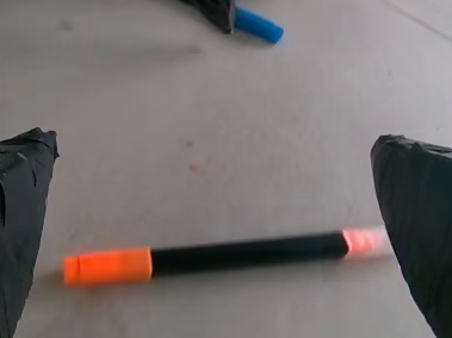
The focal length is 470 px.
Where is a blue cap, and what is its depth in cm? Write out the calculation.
Location: (249, 22)
Endpoints: (235, 16), (281, 36)
Size in the image = √((281 - 235)² + (36 - 16)²) = 50 px
Physical size ≈ 2.8 cm
Distance from the camera = focal length · physical size / size in the image = 470 · 2.8 / 50 = 26.3 cm
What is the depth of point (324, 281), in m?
0.173
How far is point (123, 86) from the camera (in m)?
0.227
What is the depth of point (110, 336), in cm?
15.2
